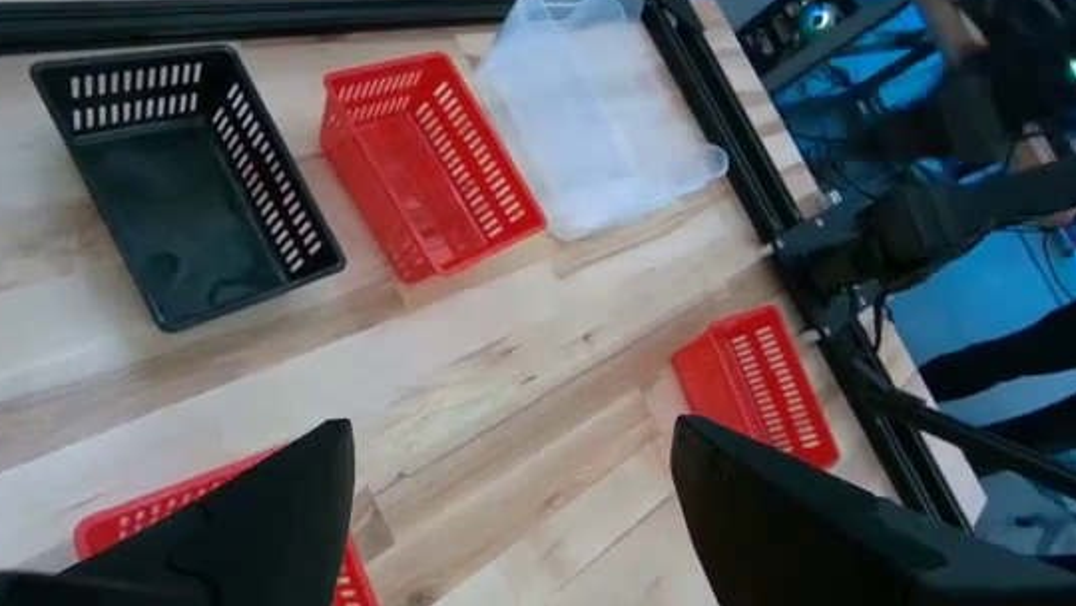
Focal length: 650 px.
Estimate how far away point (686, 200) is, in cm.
68.8
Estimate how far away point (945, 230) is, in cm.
61.3
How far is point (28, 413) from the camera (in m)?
0.323
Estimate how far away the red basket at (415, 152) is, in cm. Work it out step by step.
Real span ≈ 11.7 cm
Edge pixels: (353, 199), (486, 122)
Apparent span = √((486 - 353)² + (199 - 122)²) = 154 px
Depth = focal length · real span / apparent span = 650 · 11.7 / 154 = 49.4 cm
